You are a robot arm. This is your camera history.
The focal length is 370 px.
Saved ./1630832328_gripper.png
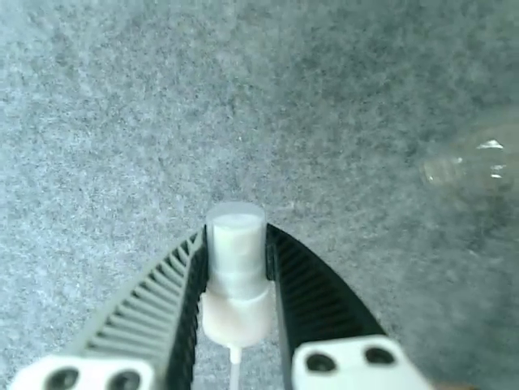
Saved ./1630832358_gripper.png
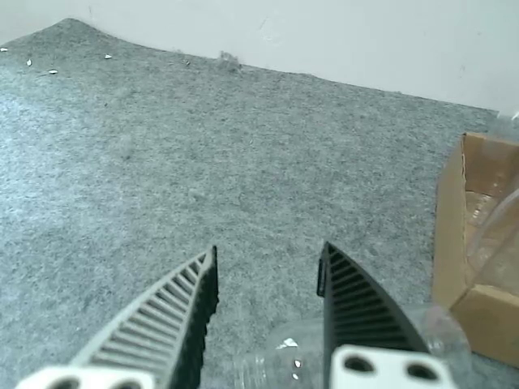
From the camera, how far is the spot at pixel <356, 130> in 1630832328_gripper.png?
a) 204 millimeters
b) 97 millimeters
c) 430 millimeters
a) 204 millimeters
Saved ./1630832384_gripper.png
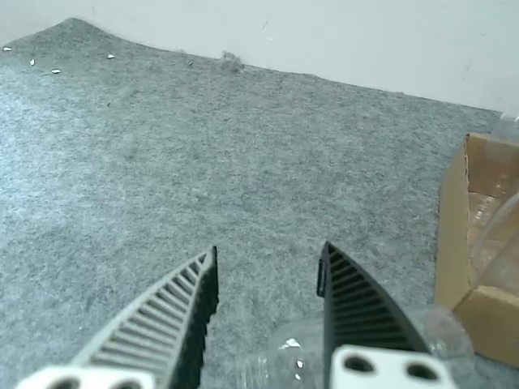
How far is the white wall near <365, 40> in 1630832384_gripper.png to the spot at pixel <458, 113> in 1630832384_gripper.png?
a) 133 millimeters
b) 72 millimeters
a) 133 millimeters
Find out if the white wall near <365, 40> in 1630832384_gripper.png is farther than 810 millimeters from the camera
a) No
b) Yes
a) No
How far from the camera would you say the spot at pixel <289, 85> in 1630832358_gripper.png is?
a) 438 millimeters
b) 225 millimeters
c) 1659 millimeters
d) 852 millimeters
a) 438 millimeters
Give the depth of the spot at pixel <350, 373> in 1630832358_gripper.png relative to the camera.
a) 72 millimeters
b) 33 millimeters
a) 72 millimeters
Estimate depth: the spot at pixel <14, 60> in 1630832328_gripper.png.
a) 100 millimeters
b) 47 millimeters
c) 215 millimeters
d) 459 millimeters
c) 215 millimeters
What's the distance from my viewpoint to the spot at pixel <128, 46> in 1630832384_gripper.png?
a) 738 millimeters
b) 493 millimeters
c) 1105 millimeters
b) 493 millimeters
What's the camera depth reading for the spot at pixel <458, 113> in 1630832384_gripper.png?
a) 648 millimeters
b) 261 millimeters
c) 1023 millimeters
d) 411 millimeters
d) 411 millimeters
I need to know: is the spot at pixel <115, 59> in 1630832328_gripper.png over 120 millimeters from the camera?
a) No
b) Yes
b) Yes
